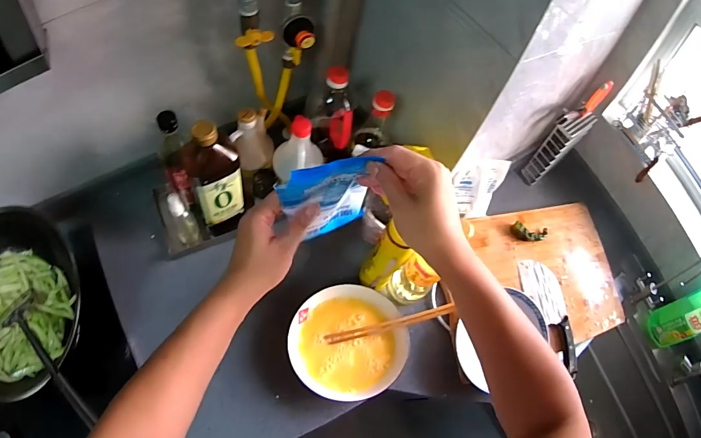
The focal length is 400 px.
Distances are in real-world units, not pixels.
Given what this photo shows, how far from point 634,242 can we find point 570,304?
0.318 m

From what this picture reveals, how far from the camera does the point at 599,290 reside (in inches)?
31.80

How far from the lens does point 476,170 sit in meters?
0.750

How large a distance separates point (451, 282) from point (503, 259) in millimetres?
490

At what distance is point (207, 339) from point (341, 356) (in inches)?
13.75

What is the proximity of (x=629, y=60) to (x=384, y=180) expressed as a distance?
0.798 m

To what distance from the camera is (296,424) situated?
0.607 m

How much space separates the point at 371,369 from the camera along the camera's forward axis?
2.152 ft

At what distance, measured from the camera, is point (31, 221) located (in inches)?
21.06

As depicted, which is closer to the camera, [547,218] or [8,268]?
[8,268]

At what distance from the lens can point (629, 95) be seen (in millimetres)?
815

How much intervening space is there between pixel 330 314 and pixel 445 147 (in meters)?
0.352

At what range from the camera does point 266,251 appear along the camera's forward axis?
395mm

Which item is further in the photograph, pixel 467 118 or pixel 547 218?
pixel 547 218

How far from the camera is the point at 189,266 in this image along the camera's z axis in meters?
0.734

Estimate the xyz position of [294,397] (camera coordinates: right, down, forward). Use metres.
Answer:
(-0.087, 0.305, 0.626)

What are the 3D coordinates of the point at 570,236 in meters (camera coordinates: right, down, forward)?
(0.535, 0.052, 0.860)

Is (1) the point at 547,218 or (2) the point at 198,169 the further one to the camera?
(1) the point at 547,218

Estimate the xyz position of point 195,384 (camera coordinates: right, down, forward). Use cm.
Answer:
(-14.4, 16.3, 33.9)

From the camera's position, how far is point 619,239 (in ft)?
2.941

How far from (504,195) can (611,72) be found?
1.378ft
